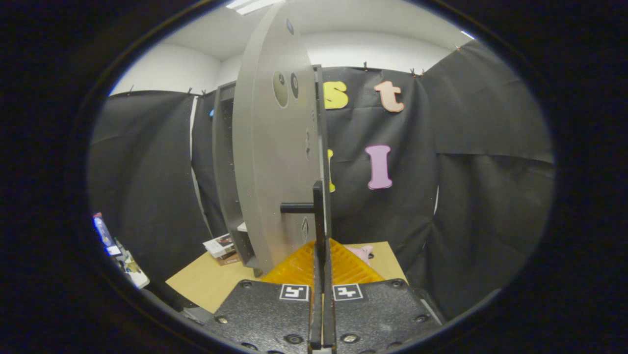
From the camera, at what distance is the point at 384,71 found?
2.510 ft

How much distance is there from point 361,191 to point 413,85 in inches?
36.16

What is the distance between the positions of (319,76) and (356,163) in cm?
63.9

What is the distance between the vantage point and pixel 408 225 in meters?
0.907

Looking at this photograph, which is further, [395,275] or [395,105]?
[395,105]

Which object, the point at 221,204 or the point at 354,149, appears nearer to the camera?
the point at 221,204

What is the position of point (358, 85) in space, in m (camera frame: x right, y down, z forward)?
(0.266, -0.702, 0.843)

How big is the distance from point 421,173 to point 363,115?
54.7cm

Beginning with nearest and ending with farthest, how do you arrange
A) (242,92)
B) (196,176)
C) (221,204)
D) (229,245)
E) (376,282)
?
1. (376,282)
2. (242,92)
3. (221,204)
4. (229,245)
5. (196,176)

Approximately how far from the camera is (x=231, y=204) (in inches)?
20.77

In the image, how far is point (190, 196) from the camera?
87.5 cm

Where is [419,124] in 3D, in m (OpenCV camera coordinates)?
(0.638, -0.396, 0.789)

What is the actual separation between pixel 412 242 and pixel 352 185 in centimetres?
68.5

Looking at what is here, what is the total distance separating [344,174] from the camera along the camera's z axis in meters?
0.948

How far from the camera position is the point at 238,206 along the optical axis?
1.875 ft

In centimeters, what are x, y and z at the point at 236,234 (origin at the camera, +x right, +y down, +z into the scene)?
(-32.3, 24.9, 52.4)

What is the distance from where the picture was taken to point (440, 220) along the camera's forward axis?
29.75 inches

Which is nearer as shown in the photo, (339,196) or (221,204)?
(221,204)

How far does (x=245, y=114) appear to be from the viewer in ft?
0.326

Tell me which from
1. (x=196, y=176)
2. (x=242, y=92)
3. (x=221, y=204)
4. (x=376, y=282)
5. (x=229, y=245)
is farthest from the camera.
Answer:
(x=196, y=176)

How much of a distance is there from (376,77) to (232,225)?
4.099ft

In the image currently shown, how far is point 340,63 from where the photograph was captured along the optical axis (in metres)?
0.831

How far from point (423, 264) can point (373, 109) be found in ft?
4.382
